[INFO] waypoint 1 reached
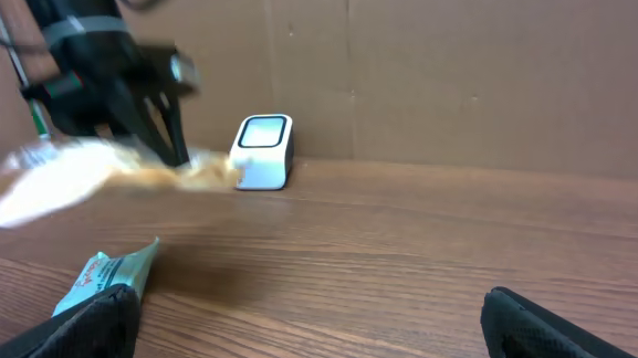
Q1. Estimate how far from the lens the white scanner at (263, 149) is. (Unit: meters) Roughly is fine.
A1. 0.56 meters

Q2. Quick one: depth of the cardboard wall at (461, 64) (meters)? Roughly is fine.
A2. 0.54 meters

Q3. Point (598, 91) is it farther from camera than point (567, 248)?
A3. yes

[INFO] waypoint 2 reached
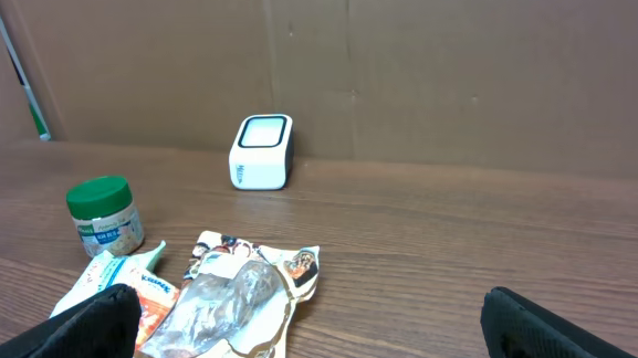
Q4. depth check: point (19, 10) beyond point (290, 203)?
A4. yes

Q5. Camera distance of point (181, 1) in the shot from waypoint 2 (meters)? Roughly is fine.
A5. 0.64 meters

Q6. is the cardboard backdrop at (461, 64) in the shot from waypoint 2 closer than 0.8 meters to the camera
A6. yes

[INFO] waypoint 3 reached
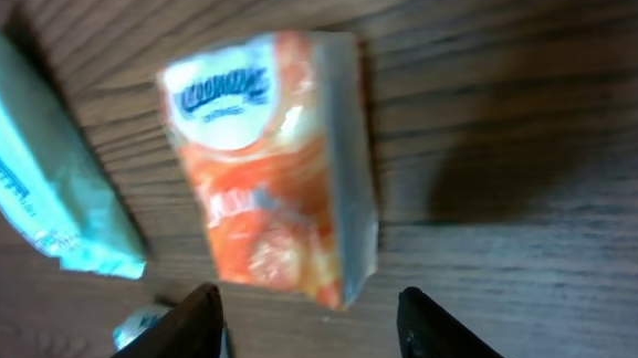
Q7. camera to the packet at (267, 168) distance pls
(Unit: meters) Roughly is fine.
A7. 0.09 meters

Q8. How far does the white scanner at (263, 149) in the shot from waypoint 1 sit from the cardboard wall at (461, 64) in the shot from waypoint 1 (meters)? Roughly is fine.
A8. 0.33 meters

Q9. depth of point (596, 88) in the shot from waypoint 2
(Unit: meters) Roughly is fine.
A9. 0.49 meters

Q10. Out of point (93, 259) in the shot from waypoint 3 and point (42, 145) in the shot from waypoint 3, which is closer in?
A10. point (42, 145) in the shot from waypoint 3

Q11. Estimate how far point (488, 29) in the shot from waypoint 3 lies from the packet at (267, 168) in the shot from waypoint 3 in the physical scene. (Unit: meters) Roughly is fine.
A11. 0.06 meters

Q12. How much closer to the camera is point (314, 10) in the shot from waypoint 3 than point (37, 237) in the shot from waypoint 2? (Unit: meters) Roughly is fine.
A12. 0.39 meters

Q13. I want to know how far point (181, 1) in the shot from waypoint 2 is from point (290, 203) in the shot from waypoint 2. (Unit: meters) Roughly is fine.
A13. 0.43 meters

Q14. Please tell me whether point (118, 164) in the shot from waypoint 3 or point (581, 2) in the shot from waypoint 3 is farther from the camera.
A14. point (118, 164) in the shot from waypoint 3

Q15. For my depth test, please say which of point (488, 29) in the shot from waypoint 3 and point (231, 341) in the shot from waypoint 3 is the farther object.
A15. point (231, 341) in the shot from waypoint 3

